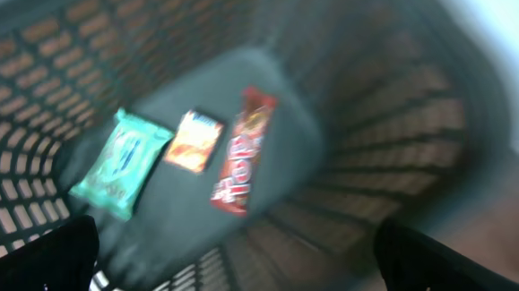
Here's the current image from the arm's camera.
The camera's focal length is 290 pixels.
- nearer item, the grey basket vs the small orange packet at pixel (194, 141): The grey basket.
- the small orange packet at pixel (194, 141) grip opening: 55 millimetres.
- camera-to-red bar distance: 412 millimetres.
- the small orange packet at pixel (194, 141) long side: 78 millimetres.
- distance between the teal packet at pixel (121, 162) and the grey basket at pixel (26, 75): 161 millimetres.
